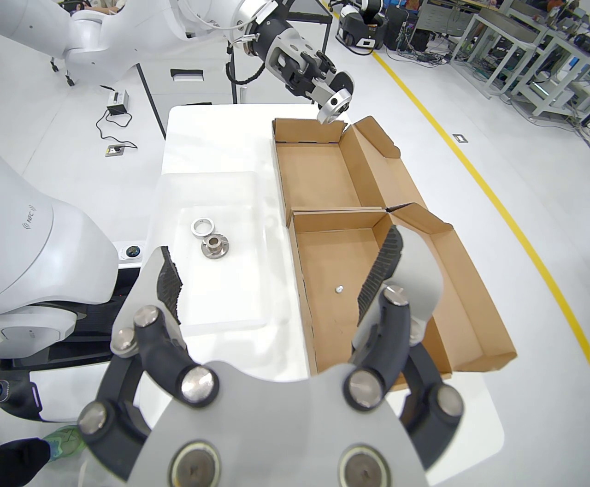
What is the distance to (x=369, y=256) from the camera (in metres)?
0.493

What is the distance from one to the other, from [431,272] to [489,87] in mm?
4276

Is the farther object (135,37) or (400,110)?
(400,110)

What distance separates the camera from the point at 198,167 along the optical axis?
58.5cm

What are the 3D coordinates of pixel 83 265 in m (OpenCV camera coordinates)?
(-0.355, 0.054, 0.383)

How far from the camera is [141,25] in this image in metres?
0.280

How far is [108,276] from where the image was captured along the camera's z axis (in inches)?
17.77

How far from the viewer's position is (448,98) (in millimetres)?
2455

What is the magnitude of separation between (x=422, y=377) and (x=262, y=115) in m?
0.806

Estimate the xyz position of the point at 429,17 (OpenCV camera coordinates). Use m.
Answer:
(2.015, -3.011, 2.773)

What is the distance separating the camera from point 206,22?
0.290 meters

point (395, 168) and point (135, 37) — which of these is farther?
point (395, 168)

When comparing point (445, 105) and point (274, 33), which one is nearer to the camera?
point (274, 33)

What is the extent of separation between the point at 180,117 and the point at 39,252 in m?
0.539

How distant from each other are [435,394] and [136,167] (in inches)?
74.08

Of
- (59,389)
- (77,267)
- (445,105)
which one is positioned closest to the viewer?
(77,267)

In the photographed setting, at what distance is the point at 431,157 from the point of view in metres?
1.863

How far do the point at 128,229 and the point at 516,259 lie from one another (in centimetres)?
247.8

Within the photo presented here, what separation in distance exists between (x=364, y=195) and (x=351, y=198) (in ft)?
0.106

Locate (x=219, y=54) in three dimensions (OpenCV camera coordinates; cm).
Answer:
(-25.7, -70.5, 84.4)

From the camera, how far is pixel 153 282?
3.67 inches

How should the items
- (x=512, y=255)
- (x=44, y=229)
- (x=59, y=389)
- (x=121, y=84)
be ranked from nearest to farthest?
(x=44, y=229) → (x=59, y=389) → (x=512, y=255) → (x=121, y=84)

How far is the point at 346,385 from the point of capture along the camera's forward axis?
0.054 m
